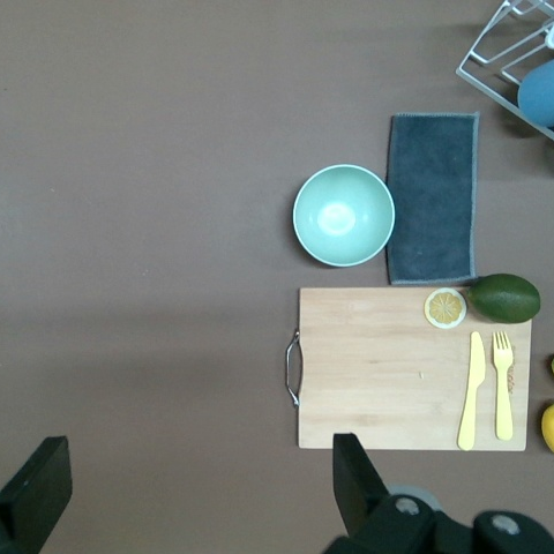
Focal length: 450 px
Query: Report the depth value at the cutting board.
A: 0.641 meters
B: 0.961 meters
Result: A
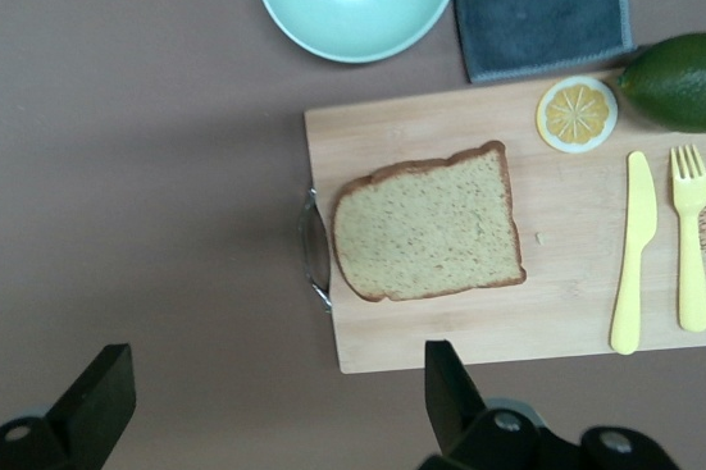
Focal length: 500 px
Query: Report the depth value at the plain brown bread slice.
A: 0.087 meters
B: 0.387 meters
C: 0.143 meters
D: 0.235 meters
Result: B
